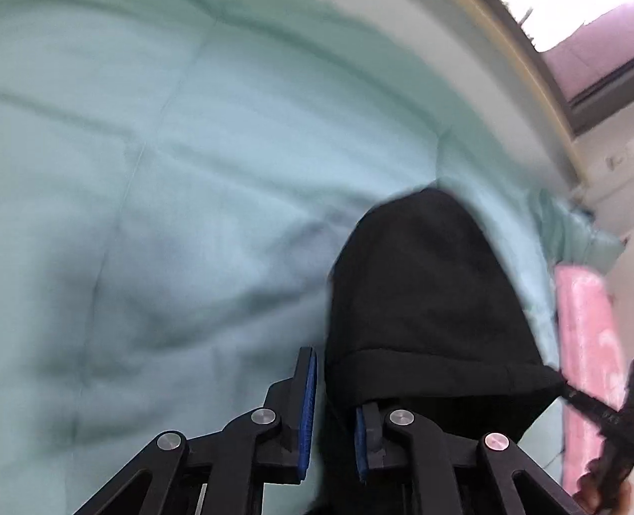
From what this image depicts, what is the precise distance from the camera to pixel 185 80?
21.6cm

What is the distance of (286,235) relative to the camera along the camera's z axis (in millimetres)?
219

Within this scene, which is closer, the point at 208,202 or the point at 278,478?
the point at 278,478

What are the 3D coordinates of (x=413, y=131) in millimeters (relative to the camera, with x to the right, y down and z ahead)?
(127, -169, 372)

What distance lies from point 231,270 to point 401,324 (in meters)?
0.111

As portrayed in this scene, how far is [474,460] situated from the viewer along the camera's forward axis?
0.058 meters

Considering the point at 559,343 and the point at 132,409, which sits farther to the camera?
the point at 559,343

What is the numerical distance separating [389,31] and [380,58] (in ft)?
0.255

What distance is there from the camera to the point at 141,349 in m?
0.142

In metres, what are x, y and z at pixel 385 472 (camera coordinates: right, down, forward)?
(0.017, 0.054, 0.062)

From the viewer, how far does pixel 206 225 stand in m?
0.189

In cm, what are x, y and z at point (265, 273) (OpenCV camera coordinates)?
(-3.4, 1.0, 20.0)

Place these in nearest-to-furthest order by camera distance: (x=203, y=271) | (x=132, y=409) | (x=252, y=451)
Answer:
(x=252, y=451) → (x=132, y=409) → (x=203, y=271)

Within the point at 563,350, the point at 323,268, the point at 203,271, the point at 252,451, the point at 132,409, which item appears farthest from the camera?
the point at 563,350

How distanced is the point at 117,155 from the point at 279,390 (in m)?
0.182

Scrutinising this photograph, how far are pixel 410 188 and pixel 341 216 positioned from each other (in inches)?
4.56

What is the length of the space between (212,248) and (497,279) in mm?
184

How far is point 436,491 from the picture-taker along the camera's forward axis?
0.046 m

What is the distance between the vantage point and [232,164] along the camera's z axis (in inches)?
8.48

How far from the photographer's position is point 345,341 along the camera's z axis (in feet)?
0.405

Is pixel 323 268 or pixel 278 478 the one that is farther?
pixel 323 268

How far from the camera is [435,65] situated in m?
0.429
